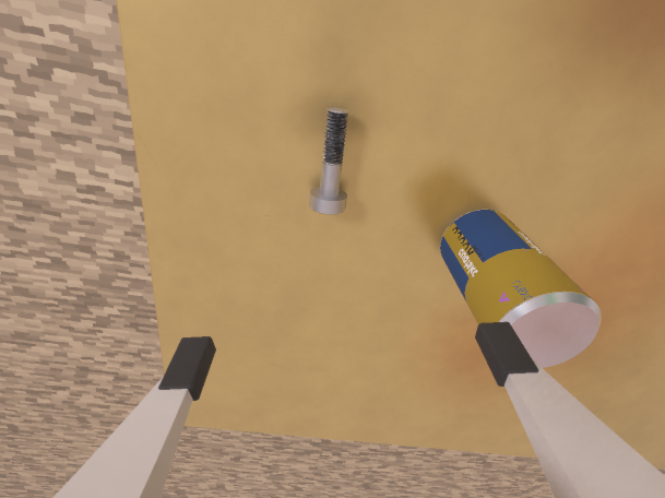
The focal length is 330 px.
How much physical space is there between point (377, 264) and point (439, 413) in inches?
10.69

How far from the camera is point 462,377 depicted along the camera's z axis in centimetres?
41.1

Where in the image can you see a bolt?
(331, 167)

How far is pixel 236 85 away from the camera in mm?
237

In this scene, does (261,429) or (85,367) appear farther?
(85,367)

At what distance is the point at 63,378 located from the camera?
5.584 ft

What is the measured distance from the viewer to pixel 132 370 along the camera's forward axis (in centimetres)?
167.6

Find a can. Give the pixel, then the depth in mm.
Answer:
(519, 286), 201 mm

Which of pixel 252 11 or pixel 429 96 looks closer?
pixel 252 11

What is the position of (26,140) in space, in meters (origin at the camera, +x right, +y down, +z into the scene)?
(-0.994, -0.353, 1.077)

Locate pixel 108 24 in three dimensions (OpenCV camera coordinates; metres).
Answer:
(-0.618, -0.620, 0.918)

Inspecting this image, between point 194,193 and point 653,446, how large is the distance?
2.448 feet

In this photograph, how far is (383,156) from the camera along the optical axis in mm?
264

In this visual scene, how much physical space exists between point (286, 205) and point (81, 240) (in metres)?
1.359

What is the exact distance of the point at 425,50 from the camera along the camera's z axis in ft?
0.744

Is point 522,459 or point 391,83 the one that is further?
point 522,459

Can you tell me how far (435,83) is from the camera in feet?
0.778

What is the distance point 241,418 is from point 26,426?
7.785 ft

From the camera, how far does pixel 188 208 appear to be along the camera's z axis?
0.286 meters
